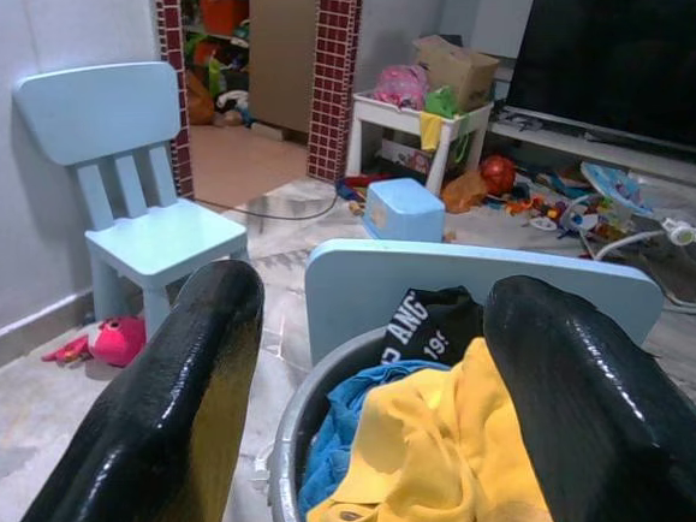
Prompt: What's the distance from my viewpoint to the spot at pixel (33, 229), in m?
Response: 1.086 m

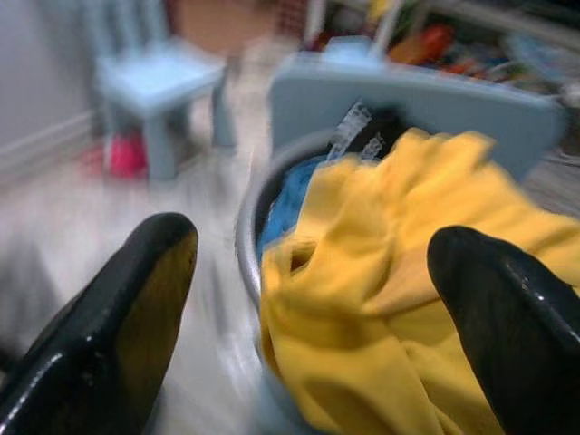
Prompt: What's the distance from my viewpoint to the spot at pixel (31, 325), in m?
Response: 0.831 m

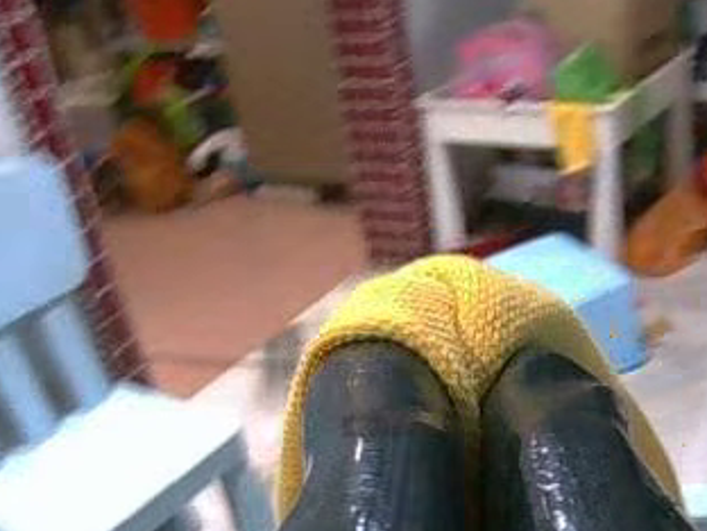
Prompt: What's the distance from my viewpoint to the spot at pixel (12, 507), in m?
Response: 1.110 m

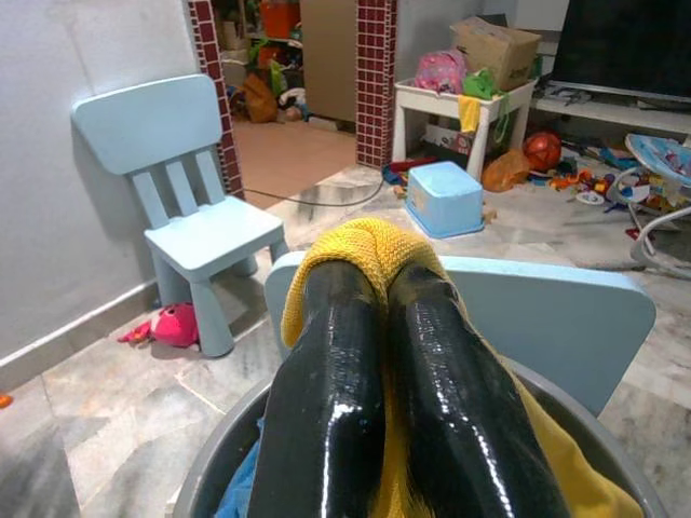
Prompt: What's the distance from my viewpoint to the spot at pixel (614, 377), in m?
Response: 0.439 m

